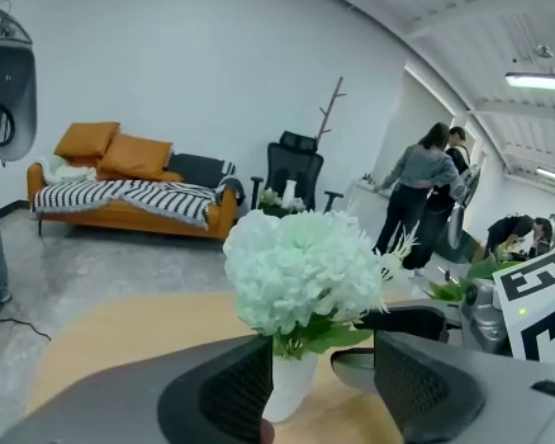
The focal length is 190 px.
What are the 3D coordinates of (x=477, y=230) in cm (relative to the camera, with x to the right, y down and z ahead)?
(462.6, 9.6, 298.6)

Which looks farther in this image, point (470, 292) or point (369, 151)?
point (369, 151)

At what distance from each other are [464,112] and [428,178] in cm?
253.6

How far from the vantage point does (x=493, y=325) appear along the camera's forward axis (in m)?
0.069

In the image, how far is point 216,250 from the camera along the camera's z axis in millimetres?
1539

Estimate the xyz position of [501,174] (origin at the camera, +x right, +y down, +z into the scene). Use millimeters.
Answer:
(5267, -1363, 2651)

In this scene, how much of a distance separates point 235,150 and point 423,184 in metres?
1.725

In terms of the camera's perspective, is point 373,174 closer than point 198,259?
No

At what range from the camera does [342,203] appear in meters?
2.211

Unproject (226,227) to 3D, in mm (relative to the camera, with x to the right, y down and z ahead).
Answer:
(-363, 38, 1383)

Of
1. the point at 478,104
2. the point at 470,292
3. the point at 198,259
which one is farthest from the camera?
the point at 478,104

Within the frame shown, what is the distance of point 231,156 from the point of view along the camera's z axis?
1.833 m

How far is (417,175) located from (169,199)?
1.902 m

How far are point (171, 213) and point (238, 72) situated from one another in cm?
136.3

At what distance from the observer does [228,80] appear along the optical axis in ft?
5.220

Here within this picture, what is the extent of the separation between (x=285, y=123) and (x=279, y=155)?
39.6 cm

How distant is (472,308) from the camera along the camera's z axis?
90 mm

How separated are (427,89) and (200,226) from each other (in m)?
3.231

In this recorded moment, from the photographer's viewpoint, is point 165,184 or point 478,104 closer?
point 165,184

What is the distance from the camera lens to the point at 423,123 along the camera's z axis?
206.9 centimetres

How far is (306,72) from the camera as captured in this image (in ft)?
5.443

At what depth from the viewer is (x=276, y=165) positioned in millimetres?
1660

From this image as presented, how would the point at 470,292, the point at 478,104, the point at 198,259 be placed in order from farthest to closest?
the point at 478,104
the point at 198,259
the point at 470,292
